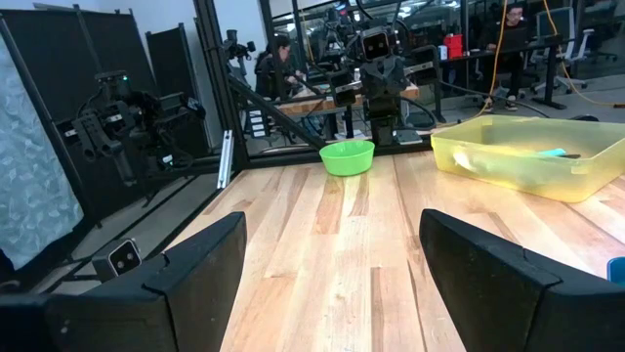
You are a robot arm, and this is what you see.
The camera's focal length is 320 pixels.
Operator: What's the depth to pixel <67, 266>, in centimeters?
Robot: approximately 211.8 cm
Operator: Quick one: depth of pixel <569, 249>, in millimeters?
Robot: approximately 347 mm
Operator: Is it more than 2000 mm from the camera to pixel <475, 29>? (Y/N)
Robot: Y
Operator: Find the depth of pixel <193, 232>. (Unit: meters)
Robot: approximately 0.533 m
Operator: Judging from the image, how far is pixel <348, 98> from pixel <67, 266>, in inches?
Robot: approximately 94.9 in
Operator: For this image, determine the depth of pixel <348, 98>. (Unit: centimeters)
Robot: approximately 58.8 cm
